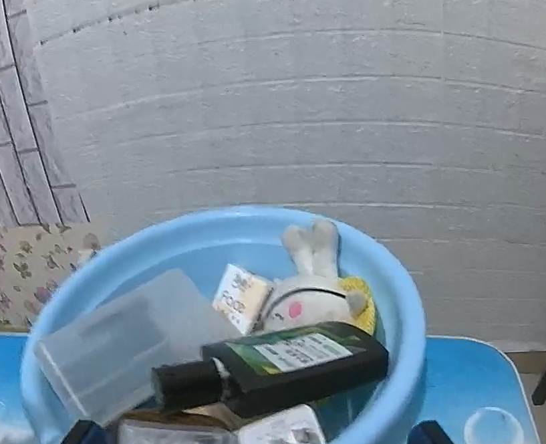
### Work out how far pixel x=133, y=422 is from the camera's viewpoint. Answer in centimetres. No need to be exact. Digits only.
16

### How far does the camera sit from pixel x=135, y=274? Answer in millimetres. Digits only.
323

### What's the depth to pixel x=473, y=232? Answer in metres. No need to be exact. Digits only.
0.71

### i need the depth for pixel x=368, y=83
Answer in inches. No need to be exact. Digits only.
24

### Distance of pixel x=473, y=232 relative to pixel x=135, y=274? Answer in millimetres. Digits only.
619

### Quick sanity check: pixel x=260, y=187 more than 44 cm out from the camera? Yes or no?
yes

